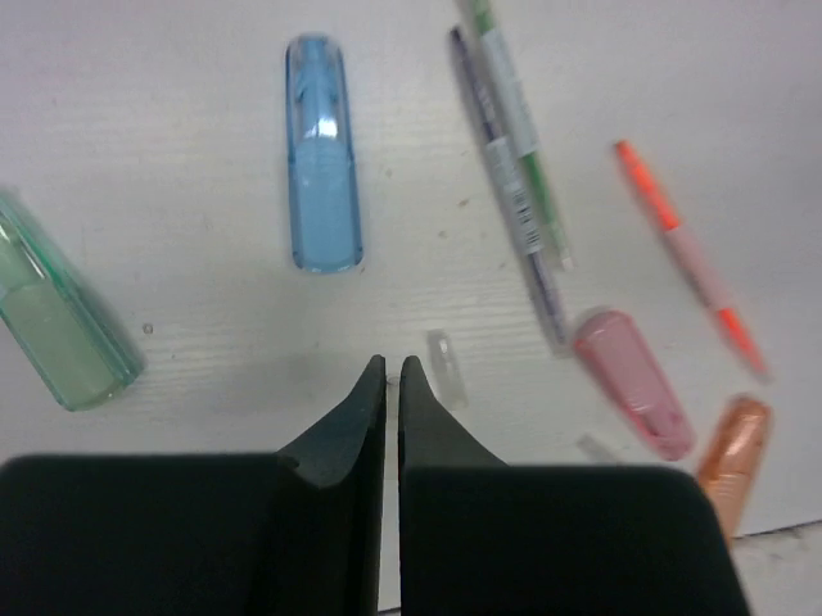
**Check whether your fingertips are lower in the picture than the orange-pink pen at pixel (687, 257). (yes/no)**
yes

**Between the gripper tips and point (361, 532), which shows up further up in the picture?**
the gripper tips

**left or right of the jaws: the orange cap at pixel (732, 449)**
right

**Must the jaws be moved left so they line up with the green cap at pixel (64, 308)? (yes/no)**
yes

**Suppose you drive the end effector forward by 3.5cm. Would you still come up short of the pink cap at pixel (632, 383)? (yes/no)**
yes

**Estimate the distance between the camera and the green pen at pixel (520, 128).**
20.1cm

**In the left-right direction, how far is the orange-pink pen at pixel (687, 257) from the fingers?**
right: 13.4cm

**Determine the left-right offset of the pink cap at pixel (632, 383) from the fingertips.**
right: 10.7cm

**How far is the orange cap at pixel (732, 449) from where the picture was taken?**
24.8cm

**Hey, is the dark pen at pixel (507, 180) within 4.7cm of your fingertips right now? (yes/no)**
no

